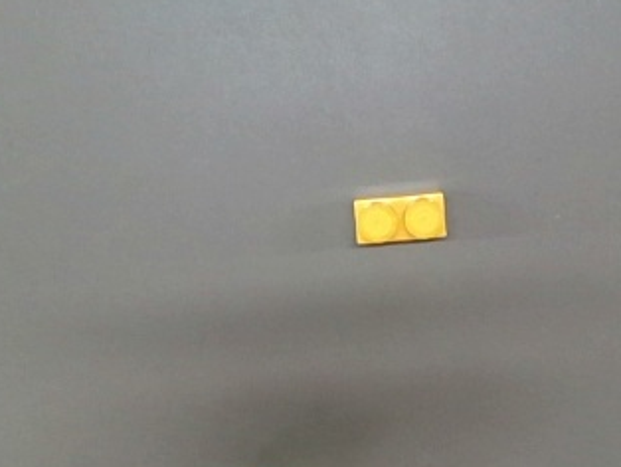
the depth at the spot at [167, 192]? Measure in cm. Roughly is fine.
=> The spot at [167, 192] sits about 57 cm away.
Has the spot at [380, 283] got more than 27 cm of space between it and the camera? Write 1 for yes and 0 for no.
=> 1
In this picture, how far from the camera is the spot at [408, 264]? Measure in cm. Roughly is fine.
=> It's 57 cm away.
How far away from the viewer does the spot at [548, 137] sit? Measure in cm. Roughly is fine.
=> Approximately 55 cm.
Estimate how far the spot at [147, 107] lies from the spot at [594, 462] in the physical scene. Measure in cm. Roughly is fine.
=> Close to 43 cm.
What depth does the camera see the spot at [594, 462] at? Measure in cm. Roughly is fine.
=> I'd say 58 cm.
